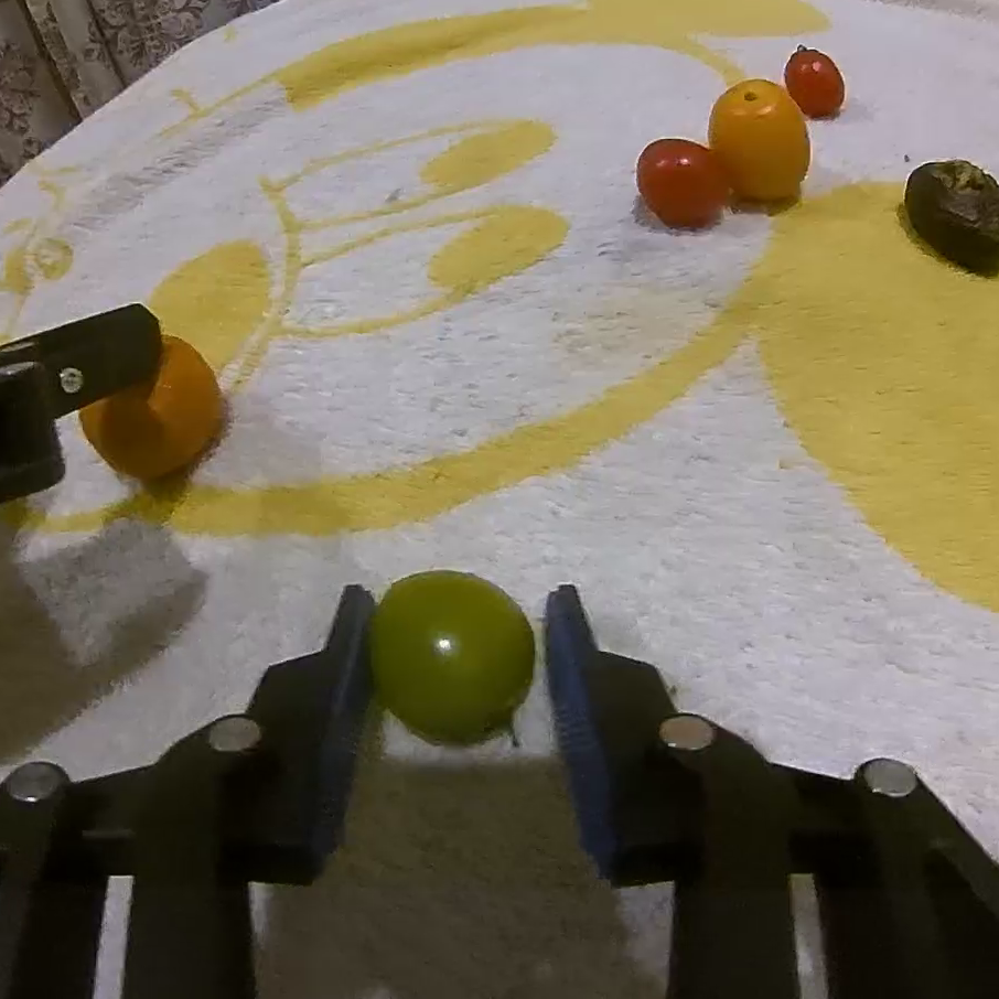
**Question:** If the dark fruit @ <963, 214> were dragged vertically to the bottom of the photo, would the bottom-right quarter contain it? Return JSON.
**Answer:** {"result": "yes"}

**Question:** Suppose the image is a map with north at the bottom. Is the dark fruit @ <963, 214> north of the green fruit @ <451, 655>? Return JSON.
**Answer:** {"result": "no"}

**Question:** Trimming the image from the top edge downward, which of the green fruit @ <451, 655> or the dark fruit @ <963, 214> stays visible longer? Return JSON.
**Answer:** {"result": "the green fruit"}

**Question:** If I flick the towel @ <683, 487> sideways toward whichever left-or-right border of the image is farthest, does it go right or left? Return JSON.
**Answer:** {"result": "left"}

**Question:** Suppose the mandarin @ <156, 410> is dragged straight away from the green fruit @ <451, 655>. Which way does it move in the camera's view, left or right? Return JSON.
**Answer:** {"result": "left"}

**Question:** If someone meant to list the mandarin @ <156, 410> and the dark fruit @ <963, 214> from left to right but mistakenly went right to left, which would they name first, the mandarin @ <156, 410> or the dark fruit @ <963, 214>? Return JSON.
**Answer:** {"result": "the dark fruit"}

